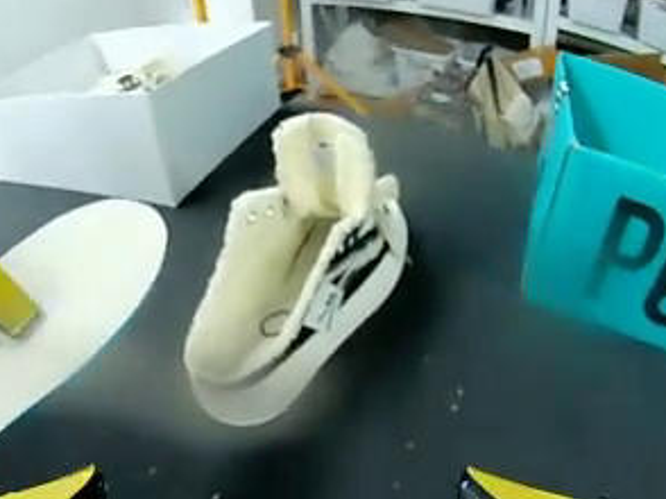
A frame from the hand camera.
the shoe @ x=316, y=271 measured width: 0.124 m.
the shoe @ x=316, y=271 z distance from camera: 0.304 m.
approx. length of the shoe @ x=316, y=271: 0.213 m.
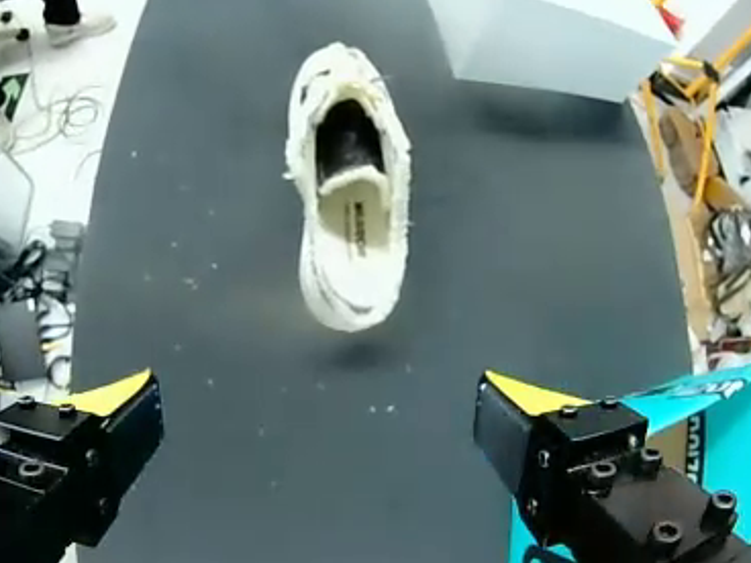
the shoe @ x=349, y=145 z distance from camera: 0.329 m.
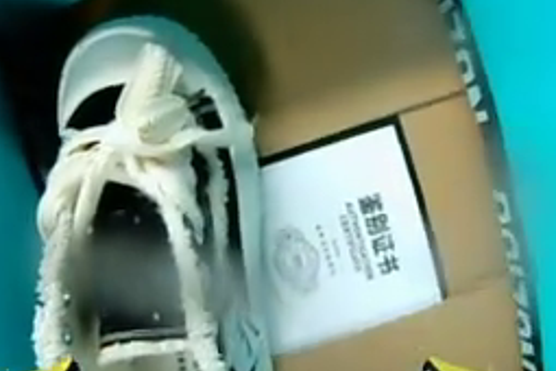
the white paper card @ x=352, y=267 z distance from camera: 0.262 m.
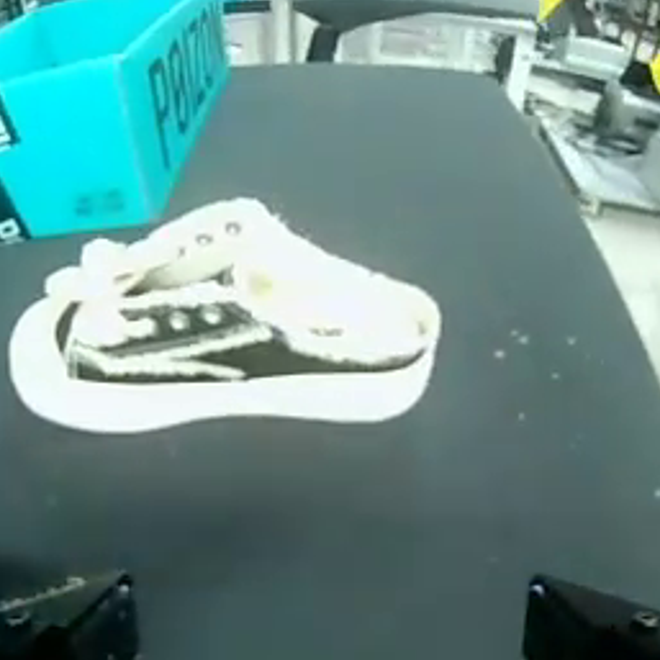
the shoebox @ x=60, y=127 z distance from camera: 0.341 m.
